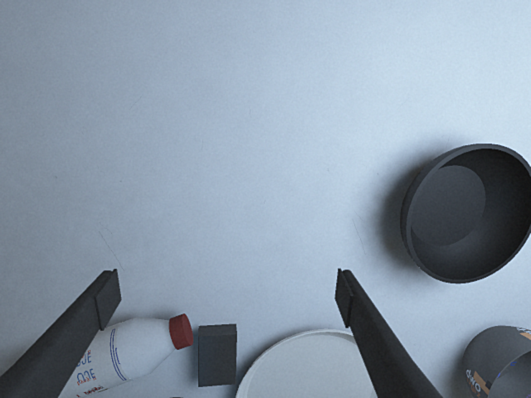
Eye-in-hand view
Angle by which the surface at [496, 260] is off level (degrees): 81
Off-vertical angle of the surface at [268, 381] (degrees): 90
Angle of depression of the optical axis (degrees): 73
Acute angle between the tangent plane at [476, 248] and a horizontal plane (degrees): 49
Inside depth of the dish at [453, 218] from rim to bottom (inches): 1.5
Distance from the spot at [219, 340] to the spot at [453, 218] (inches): 11.0
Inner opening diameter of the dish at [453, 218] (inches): 5.2
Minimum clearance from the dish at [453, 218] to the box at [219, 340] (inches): 7.4
